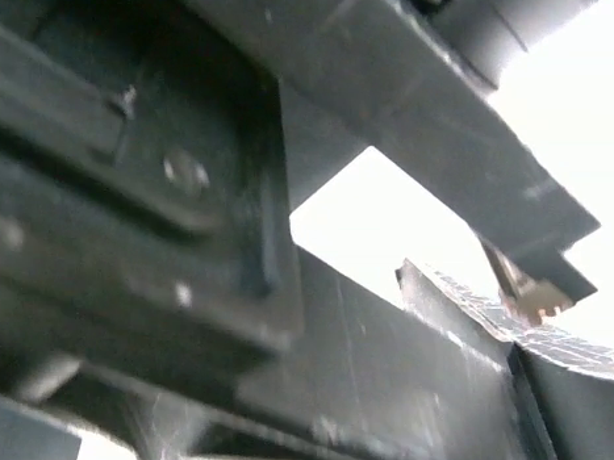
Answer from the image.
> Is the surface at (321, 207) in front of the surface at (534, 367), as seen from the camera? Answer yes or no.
No.
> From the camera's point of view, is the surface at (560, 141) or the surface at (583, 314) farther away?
The surface at (560, 141).
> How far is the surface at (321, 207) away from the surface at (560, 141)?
230 millimetres.
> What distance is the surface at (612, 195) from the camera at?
457 millimetres.
